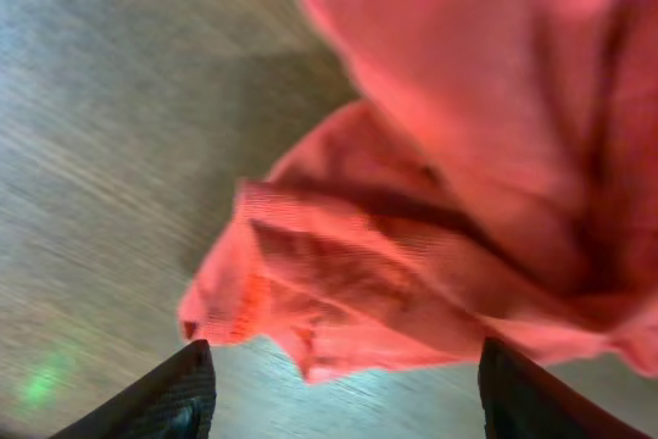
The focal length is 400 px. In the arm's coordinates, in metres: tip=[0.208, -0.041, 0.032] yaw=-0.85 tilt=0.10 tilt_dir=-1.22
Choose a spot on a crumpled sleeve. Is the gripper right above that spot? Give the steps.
Crumpled sleeve: pixel (325, 281)
Where the gripper would land: (334, 255)
Gap right in the picture ≈ -0.004 m
Gap up in the picture ≈ 0.017 m (as if seen from straight overhead; perspective puts the point's pixel below the landing spot)
Picture right, in the arm's axes = (cos(yaw), sin(yaw)) = (cos(-0.85), sin(-0.85)) = (0.660, -0.751)
Picture up, in the arm's axes = (-sin(yaw), cos(yaw)) = (0.751, 0.660)
Move = gap right * picture right + gap up * picture up = -0.004 * (0.660, -0.751) + 0.017 * (0.751, 0.660) = (0.010, 0.014) m
Target = tip + move = (0.208, -0.041) + (0.010, 0.014) = (0.218, -0.027) m
Distance to move = sqrt(0.010^2 + 0.014^2) = 0.017 m
Lined up (within 0.02 m)? 0.017 < 0.02, so yes
